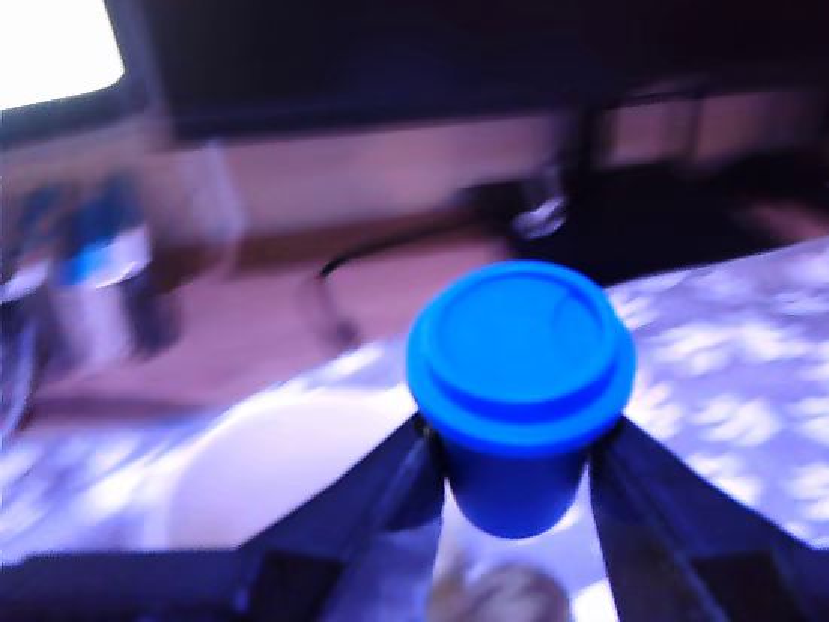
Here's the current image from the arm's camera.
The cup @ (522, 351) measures 33 mm across.
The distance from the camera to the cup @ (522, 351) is 102 mm.
